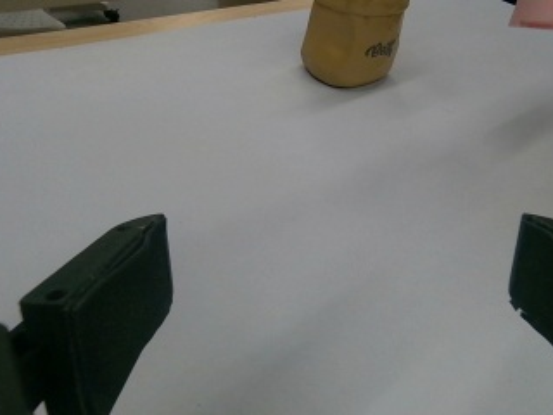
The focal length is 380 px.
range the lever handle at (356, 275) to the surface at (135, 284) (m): not in this picture
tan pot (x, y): (353, 44)
